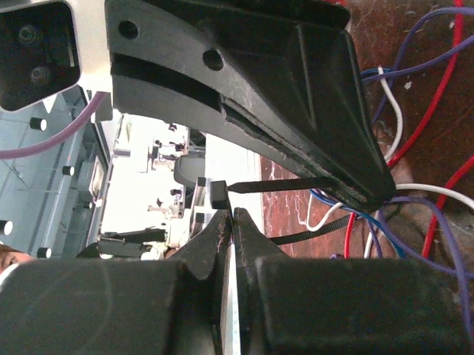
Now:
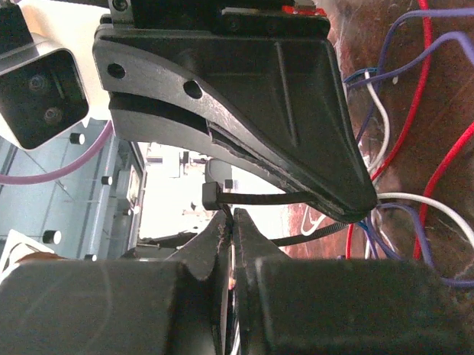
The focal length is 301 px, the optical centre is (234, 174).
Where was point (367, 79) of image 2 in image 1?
[381, 74]
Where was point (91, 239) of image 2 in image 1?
[46, 231]
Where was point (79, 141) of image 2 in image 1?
[41, 127]
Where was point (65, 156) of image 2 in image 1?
[22, 141]
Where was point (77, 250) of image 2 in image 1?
[30, 242]
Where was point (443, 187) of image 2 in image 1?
[466, 181]
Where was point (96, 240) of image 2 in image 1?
[52, 233]
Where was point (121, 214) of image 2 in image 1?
[81, 207]
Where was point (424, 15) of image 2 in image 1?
[458, 12]
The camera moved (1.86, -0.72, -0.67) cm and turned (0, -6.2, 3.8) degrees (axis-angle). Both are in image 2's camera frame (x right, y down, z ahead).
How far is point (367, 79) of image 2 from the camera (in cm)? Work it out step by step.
In image 1: (381, 74)
Lens distortion: small
Corrected for the turn = (381, 74) rotated by (0, 6.2, -3.8) degrees = (416, 57)
Parallax in x = 416 - 367 = 49 px
Pixels from centre = 416 - 234 = 182 px
Depth = (focal length * move right - pixels from centre * move ahead) / parallax = (301 * 1.86 - 182 * (-0.67)) / 49 = (559.86 - (-121.94)) / 49 = 681.8 / 49 = 13.9 cm
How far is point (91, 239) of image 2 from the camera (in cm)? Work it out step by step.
In image 1: (46, 231)
Lens distortion: small
Corrected for the turn = (46, 231) rotated by (0, 6.2, -3.8) degrees = (92, 238)
Parallax in x = 92 - 91 = 1 px, too small to triangulate
Depth: about 381.1 cm
